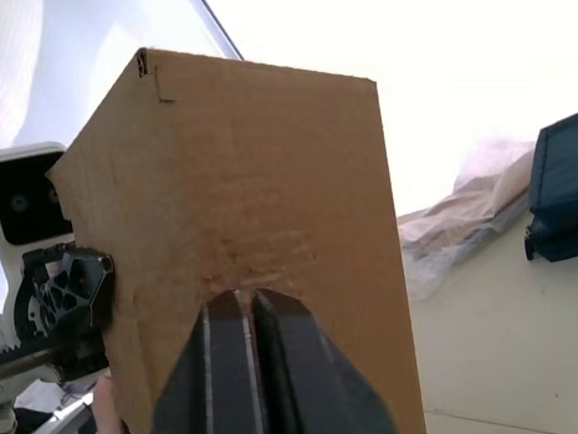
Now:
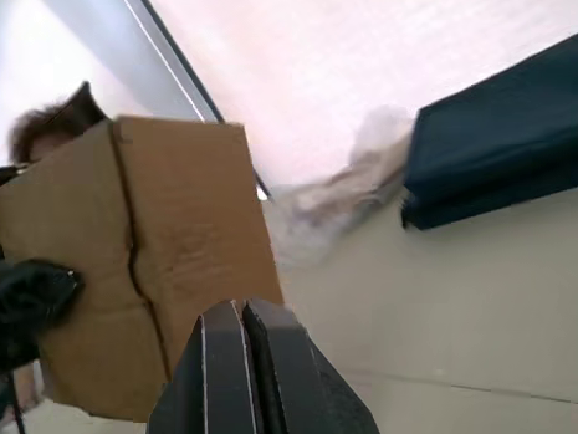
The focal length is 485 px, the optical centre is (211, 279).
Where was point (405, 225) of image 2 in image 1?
[531, 256]
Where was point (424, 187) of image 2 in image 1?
[552, 212]
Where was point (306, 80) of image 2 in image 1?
[400, 109]
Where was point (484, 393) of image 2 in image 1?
out of view
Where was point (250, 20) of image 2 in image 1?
[341, 52]
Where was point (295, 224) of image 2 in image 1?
hidden
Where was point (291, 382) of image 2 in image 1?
on the gripper
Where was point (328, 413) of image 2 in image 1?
on the gripper
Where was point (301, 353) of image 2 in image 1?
on the gripper
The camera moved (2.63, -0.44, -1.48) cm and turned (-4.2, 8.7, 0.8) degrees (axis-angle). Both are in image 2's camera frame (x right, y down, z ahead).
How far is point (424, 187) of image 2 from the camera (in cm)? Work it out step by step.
Same point in image 1: (552, 212)
Lens distortion: too large to triangulate
Depth by eye ≈ 45.3 cm
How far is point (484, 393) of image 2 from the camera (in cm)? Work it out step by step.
Same point in image 1: out of view, so can't triangulate
Depth by eye ≈ 28.2 cm
